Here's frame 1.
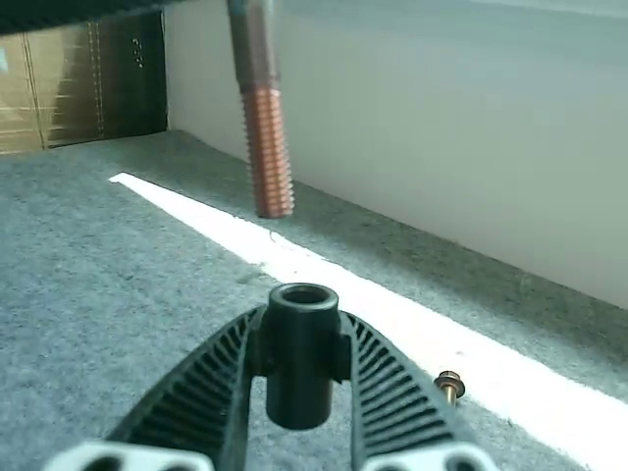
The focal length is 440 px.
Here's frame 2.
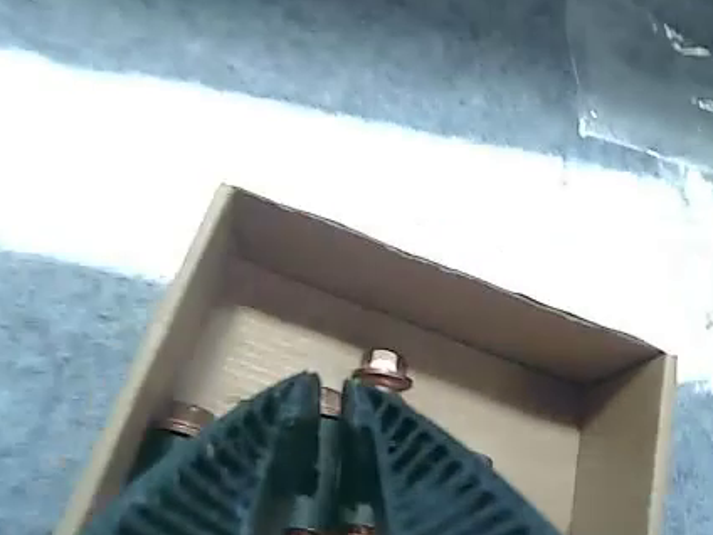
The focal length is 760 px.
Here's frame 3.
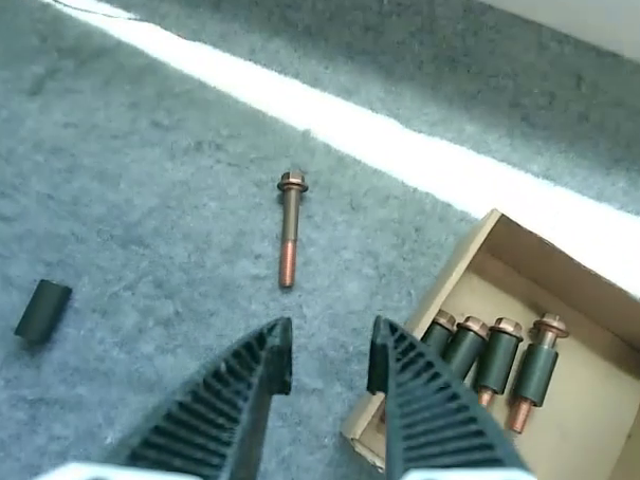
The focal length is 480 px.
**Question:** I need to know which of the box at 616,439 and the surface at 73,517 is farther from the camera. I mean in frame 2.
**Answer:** The box at 616,439 sits farther back.

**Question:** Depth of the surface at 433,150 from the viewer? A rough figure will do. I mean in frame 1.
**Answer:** I'd say 0.49 meters.

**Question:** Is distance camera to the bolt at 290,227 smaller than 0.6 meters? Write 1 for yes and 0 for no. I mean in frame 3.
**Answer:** 1

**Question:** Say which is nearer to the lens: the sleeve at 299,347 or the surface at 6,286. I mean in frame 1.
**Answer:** Should be the sleeve at 299,347.

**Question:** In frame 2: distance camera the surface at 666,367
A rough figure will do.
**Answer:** The surface at 666,367 sits about 0.23 meters away.

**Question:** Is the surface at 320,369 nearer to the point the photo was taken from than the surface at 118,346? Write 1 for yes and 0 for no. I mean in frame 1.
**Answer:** 1

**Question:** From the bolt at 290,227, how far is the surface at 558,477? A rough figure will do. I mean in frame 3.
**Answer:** About 0.21 meters, straight-line.

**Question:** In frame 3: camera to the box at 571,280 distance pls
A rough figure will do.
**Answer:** The depth is 0.28 meters.

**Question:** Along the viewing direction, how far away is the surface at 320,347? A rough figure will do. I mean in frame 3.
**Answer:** 0.29 meters or so.

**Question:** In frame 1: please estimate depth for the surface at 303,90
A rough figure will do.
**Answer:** Maybe 0.57 meters.

